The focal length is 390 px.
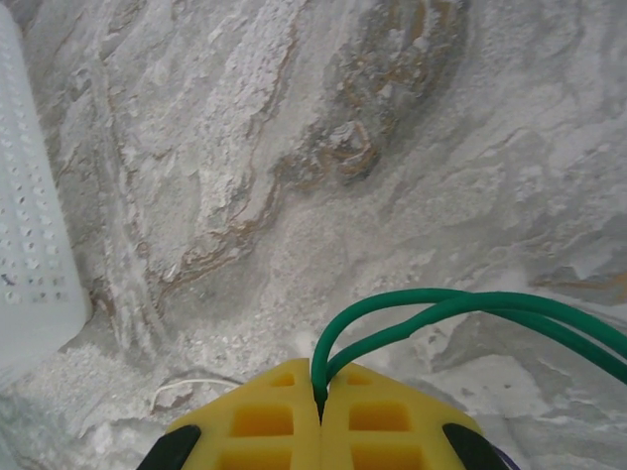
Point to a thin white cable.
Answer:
[183,382]

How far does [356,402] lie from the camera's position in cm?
7.2

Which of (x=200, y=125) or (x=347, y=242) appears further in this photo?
(x=200, y=125)

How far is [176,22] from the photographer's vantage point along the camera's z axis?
212 millimetres

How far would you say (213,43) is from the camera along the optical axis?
19.6 centimetres

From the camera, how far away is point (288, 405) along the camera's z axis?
0.234 feet

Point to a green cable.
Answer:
[443,308]

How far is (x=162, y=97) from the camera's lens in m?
0.22

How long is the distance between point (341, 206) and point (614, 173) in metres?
0.09

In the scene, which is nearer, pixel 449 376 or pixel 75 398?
pixel 449 376

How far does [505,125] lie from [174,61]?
175 millimetres

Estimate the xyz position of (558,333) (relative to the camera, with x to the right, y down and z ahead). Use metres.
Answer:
(0.071, 0.029, 0.111)

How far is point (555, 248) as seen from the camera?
0.382ft

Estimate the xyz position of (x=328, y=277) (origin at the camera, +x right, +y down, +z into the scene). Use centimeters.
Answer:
(0.6, 1.7, 15.8)

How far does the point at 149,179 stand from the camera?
221 mm

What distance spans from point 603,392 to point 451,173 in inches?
3.11

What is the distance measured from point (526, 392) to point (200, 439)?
10.4 cm

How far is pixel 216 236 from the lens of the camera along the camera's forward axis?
0.19 meters

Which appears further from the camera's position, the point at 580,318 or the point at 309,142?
the point at 309,142
